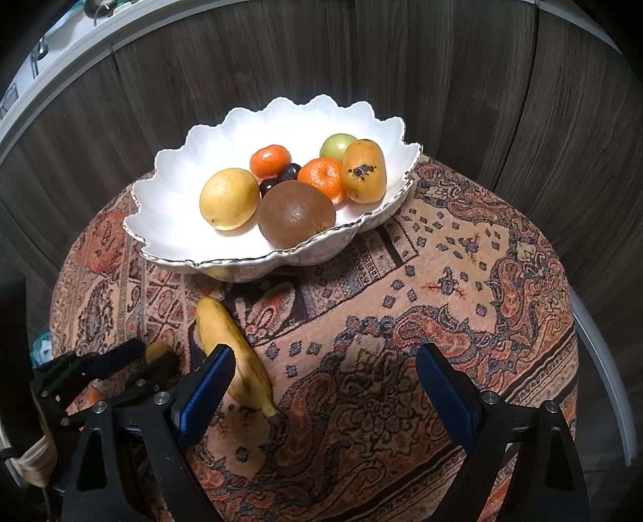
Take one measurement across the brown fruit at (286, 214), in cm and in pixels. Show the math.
Real span ≈ 5.5 cm
Edges: (260, 229), (325, 194)
Span in pixels = sqrt((325 - 260)^2 + (229 - 194)^2) = 74 px
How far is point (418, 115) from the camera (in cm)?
32.9
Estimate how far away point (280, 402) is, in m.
0.145
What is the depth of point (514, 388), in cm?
12.8
